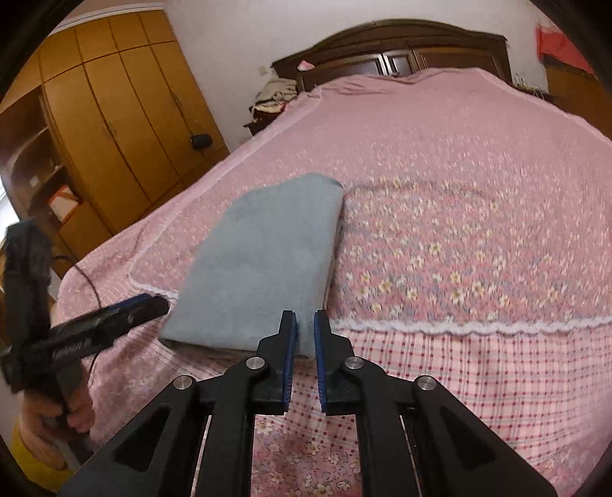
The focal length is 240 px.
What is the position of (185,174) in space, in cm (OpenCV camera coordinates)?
(-111.7, -75.0, 188.4)

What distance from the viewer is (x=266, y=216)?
0.226 m

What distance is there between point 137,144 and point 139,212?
1.900 ft

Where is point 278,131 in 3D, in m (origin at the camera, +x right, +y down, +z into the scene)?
(-0.108, -0.488, 0.830)

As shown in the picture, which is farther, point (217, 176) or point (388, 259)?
point (217, 176)

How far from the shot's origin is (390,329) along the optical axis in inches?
5.21

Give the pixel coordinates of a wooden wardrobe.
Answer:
[107,126]

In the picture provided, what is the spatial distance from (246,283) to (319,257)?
0.193 ft

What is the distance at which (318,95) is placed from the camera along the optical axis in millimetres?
1320

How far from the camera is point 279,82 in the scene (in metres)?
1.656

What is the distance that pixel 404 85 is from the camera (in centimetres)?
106.1

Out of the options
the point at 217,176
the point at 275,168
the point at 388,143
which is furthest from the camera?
the point at 217,176

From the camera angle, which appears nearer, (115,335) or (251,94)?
(115,335)

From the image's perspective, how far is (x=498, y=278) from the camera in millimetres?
122

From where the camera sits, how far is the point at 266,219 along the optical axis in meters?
0.224

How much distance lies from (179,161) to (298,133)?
1.705 m

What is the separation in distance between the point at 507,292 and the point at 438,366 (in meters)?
0.071

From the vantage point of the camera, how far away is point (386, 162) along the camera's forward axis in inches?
11.64
